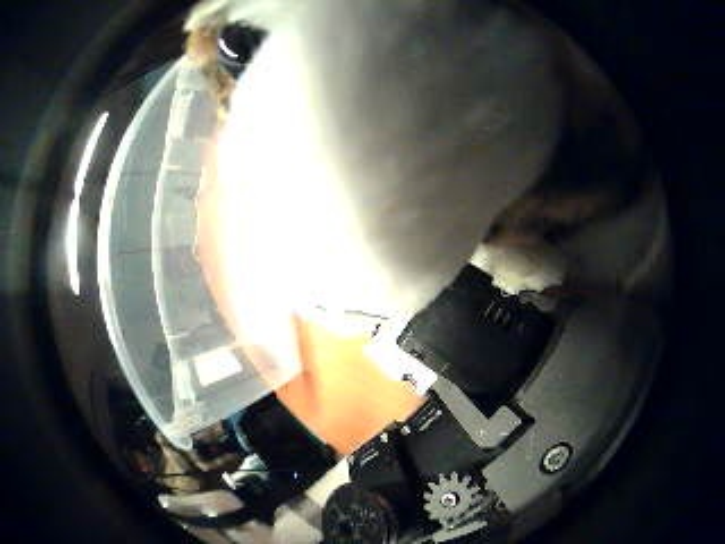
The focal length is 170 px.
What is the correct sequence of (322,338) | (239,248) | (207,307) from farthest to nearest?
(322,338) → (239,248) → (207,307)

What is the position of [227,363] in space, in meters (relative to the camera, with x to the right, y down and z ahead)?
(-0.124, 0.089, 0.118)

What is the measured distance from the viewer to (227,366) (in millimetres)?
118

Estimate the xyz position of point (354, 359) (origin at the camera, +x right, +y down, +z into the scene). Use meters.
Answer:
(-0.006, 0.081, 0.139)

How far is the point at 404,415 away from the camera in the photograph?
114 mm

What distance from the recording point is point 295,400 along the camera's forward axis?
223mm

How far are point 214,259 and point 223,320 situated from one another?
0.176ft

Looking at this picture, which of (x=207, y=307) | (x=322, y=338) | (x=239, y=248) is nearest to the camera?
(x=207, y=307)

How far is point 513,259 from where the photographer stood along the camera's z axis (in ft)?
0.231

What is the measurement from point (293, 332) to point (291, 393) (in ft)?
0.476

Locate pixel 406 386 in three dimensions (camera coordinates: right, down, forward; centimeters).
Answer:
(3.5, 9.1, 11.2)

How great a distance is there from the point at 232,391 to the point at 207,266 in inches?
4.97

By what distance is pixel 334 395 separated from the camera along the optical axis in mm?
163

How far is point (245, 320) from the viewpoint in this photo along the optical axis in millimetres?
138

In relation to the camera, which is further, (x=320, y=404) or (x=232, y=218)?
(x=320, y=404)

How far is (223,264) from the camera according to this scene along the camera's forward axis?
122 mm

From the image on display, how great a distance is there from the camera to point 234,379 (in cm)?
12.3

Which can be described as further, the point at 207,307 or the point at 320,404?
the point at 320,404

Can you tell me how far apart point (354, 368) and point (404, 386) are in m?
0.048

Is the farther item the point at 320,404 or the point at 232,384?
the point at 320,404

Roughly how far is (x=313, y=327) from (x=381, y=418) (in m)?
0.114

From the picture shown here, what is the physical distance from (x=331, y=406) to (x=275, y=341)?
0.350ft

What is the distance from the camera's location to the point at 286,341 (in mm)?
173
